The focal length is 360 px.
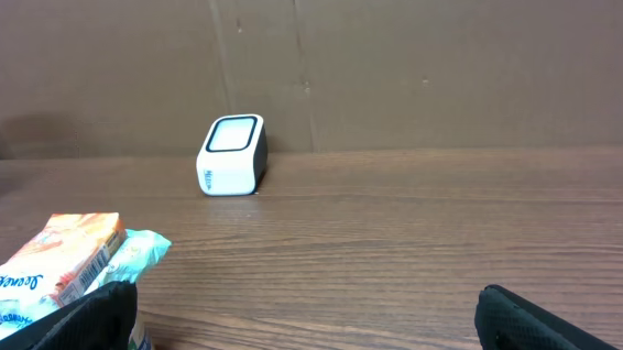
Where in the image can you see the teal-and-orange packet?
[52,264]

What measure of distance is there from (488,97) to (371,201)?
0.259 metres

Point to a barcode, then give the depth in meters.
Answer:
(99,262), 0.234 meters

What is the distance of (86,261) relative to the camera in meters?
0.223

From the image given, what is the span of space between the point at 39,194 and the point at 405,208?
25.16 inches

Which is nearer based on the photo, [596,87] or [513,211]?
[513,211]

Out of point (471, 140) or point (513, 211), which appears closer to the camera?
point (513, 211)

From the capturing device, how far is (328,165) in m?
0.594

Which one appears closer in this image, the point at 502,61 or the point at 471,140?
the point at 502,61

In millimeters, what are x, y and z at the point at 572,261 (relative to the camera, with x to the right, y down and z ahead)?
(248, 82, 339)

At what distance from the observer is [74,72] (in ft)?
2.329

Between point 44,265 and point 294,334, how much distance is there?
192 millimetres

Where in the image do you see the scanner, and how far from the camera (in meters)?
(231,155), 0.520 meters

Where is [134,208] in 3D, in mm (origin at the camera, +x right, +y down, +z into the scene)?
(-269, 51, 539)

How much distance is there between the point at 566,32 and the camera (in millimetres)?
490

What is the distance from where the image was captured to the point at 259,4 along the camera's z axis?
563mm

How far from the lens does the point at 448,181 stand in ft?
1.647

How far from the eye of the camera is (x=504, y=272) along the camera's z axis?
1.110ft

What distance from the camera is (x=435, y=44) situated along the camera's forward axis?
534 millimetres

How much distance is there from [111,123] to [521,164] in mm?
768
